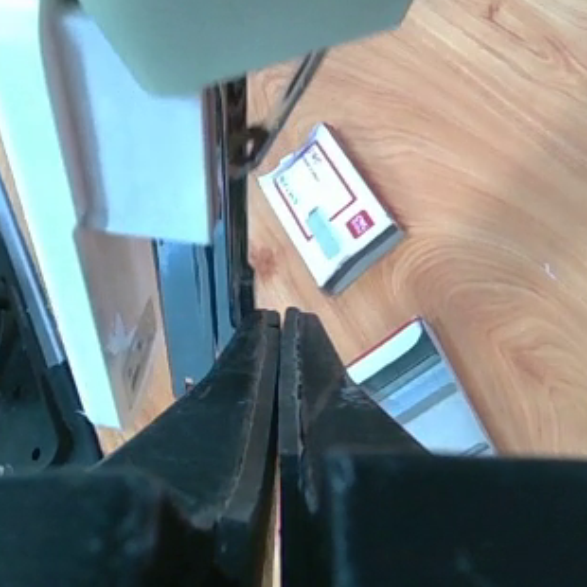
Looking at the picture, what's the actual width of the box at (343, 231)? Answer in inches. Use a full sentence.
The box at (343, 231) has a width of 1.5 inches.
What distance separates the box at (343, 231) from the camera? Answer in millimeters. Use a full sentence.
The camera sees the box at (343, 231) at a depth of 320 millimeters.
